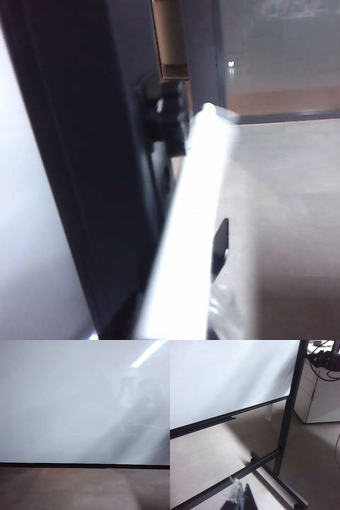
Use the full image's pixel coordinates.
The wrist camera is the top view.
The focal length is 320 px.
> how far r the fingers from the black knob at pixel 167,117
Estimated at 52 mm.
